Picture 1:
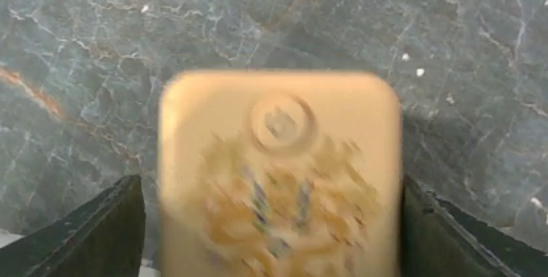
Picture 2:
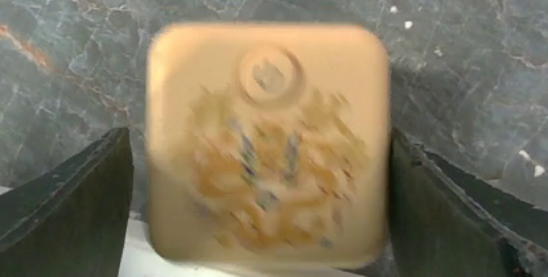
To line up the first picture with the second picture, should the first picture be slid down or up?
up
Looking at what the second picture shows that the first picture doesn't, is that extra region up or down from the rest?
down
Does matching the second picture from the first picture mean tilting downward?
yes
